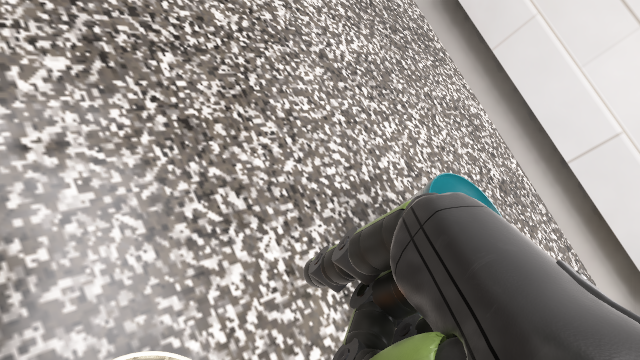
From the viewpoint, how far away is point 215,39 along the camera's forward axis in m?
0.421

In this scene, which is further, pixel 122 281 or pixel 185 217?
pixel 185 217

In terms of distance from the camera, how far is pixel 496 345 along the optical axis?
8.4cm

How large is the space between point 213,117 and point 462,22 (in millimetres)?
655

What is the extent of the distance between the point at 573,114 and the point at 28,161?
2.362ft

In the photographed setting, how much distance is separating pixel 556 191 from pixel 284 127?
1.919 ft

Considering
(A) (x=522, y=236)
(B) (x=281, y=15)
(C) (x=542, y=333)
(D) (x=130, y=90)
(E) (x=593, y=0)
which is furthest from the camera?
(E) (x=593, y=0)

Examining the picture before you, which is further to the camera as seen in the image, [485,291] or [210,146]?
[210,146]

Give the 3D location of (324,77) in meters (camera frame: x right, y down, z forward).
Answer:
(0.005, -0.103, 0.496)

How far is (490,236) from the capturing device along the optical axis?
11.2cm

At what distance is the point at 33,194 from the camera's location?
26.3 cm

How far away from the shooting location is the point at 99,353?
24.4 centimetres

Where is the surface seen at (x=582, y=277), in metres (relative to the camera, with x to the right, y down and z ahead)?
(0.055, 0.020, 0.102)

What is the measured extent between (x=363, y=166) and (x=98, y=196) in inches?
9.62

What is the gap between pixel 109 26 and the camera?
0.355 m

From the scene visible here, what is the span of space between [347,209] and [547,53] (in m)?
0.514

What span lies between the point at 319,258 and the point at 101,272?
134 mm

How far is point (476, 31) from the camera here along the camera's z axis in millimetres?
868

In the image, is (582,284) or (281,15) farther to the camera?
(281,15)

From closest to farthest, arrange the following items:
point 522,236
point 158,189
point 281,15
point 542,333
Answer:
point 542,333 → point 522,236 → point 158,189 → point 281,15

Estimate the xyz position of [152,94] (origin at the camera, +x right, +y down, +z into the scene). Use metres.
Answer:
(-0.119, -0.061, 0.348)

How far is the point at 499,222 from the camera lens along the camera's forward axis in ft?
0.394

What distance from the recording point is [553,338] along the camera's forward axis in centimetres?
7.8
